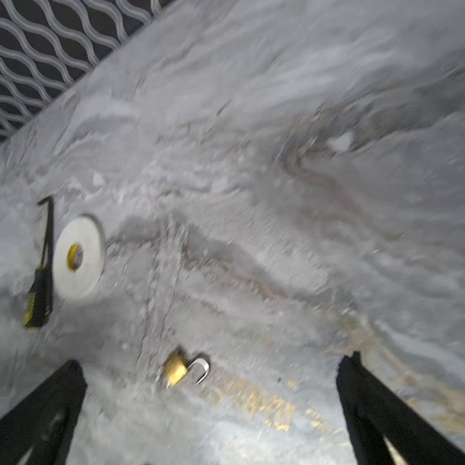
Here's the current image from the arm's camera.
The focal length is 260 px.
Taken left-right from the claw, the white tape roll at (80, 244) is located 20 centimetres to the left.
Taken left-right from the claw, the yellow-and-black screwdriver at (39, 307) is located 27 centimetres to the left.
Taken left-right from the claw, the brass padlock at (176, 367) is located 4 centimetres to the left.
Projected onto the approach axis, the distance from the fingertips to the brass padlock at (176, 367) comes to 12 centimetres.
